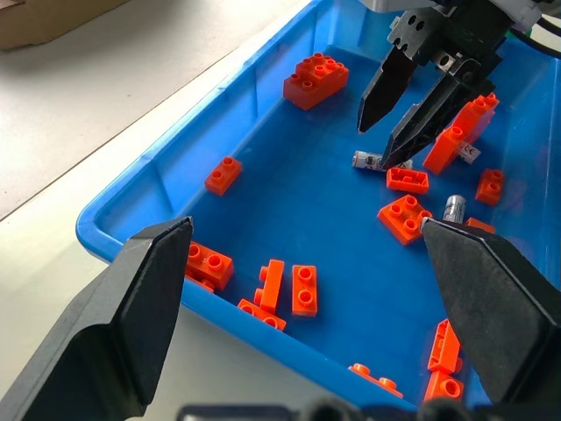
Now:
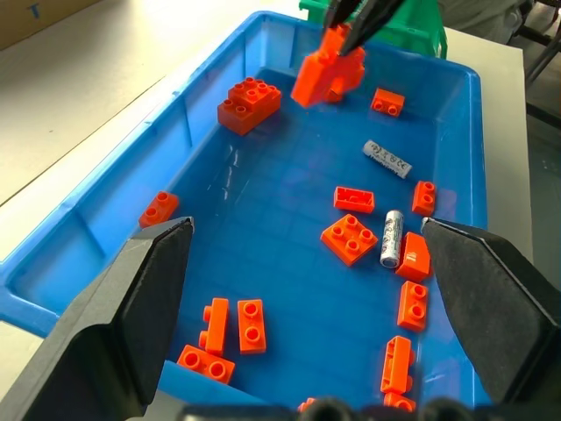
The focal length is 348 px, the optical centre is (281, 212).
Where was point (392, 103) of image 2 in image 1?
hidden
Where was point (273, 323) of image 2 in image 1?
[325, 290]
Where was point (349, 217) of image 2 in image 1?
[408, 197]
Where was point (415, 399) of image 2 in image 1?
[463, 380]
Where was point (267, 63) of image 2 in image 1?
[335, 41]
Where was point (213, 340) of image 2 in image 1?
[267, 298]
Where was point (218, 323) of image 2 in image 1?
[273, 282]
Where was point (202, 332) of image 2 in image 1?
[257, 289]
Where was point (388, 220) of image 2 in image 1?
[449, 204]
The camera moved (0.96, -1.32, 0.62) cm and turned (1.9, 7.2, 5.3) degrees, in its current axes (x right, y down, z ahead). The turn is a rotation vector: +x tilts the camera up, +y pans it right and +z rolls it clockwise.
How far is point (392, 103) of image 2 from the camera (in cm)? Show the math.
Match in image 1: hidden, so can't triangulate
Estimated depth: about 34.4 cm
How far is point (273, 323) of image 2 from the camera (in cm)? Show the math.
Match in image 1: (325, 290)
Lens distortion: small
Without the rotation = (325, 290) rotated by (-1.9, -7.2, -5.3) degrees = (289, 299)
Disparity in y = 299 - 323 = -24 px
Pixels from centre = 299 - 212 = 87 px
Depth = (focal length * move down - pixels from centre * move ahead) / disparity = (348 * (-1.32) - 87 * 0.62) / (-24) = (-459.36 - 53.94) / (-24) = -513.3 / (-24) = 21.4 cm
